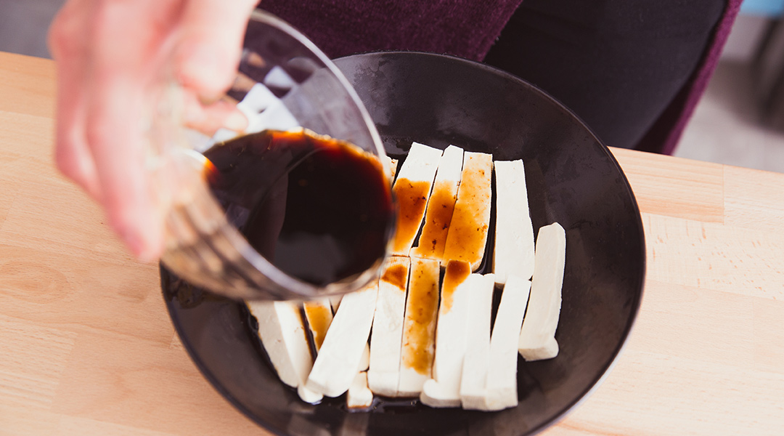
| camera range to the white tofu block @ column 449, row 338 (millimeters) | 259 |
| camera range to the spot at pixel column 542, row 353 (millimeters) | 255 |
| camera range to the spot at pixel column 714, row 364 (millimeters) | 272 |
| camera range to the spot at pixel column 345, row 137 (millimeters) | 239 |
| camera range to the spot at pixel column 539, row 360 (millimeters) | 260 |
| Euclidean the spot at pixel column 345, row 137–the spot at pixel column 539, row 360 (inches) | 5 |
